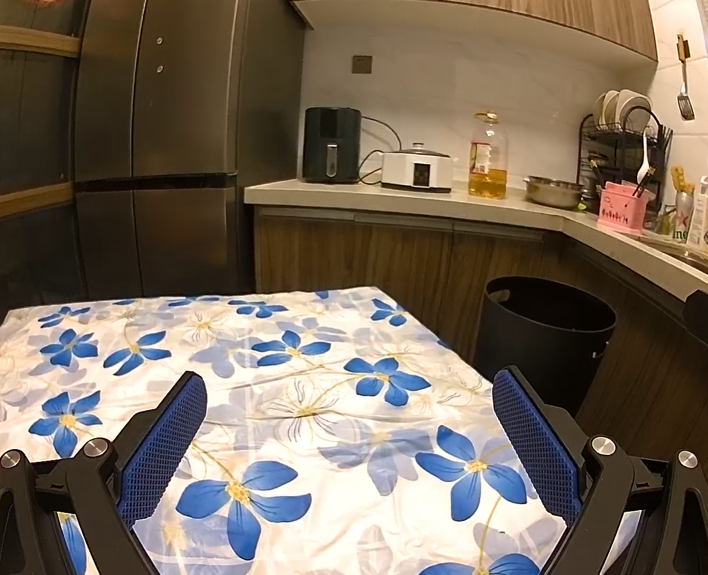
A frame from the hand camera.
[request] Does the spot at pixel (x=124, y=206) or the spot at pixel (x=383, y=540) sit farther from the camera?
[reply] The spot at pixel (x=124, y=206).
[request] Does the spot at pixel (x=81, y=74) or the spot at pixel (x=455, y=480) sit farther from the camera?
[reply] The spot at pixel (x=81, y=74).
[request] Does the spot at pixel (x=115, y=57) or the spot at pixel (x=434, y=494) sit farther from the camera?
[reply] The spot at pixel (x=115, y=57).
